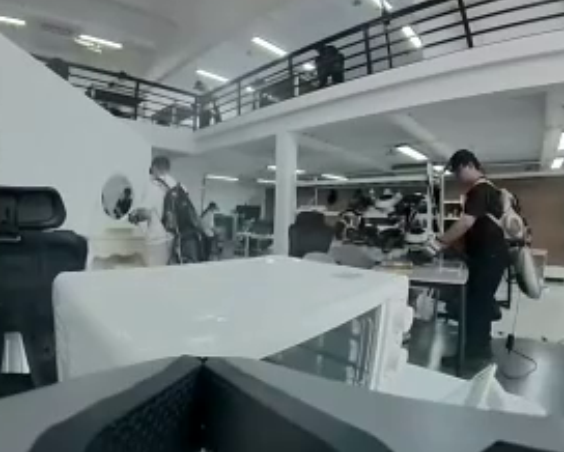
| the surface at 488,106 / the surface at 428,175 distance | 1.24 m |
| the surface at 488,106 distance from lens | 3.56 m |
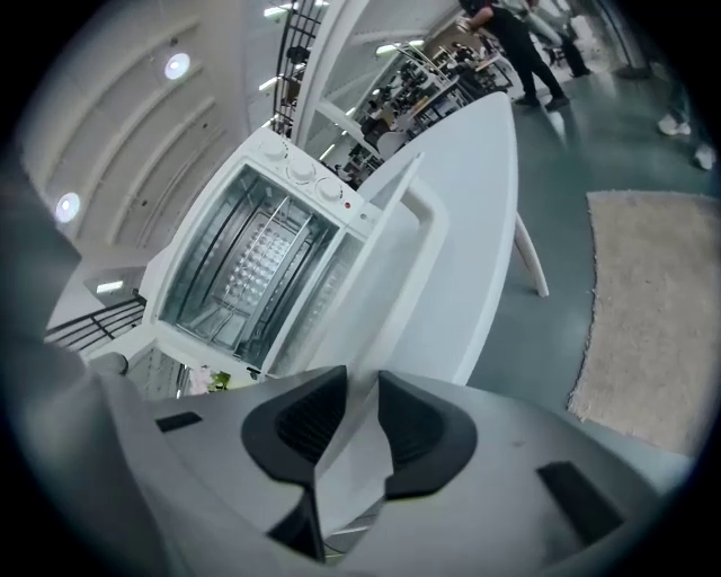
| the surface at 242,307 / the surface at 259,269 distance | 0.13 m |
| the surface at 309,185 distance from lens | 0.28 m |
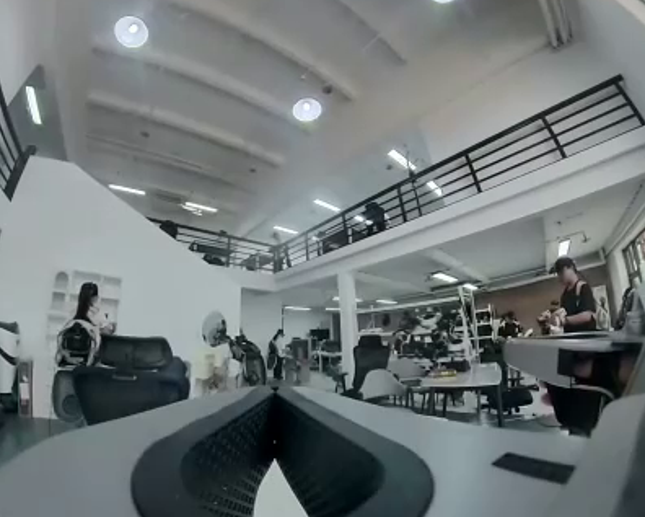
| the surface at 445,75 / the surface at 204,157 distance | 6.25 m |
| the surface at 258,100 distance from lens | 4.94 m |
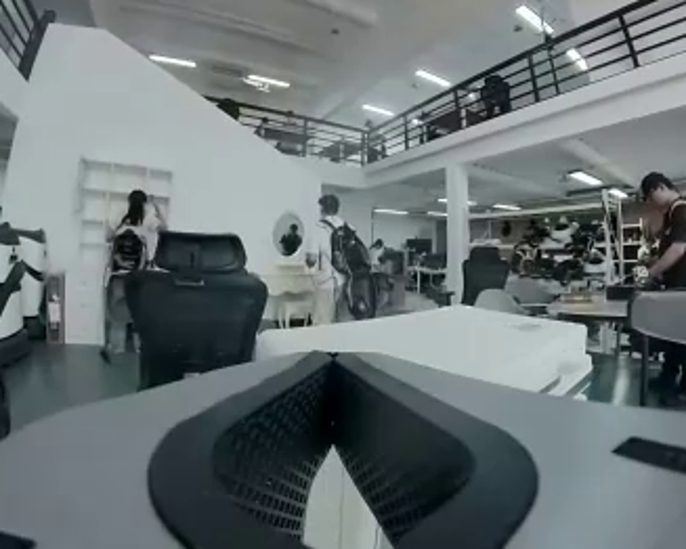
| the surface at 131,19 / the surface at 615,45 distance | 9.11 m |
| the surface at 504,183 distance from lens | 6.12 m |
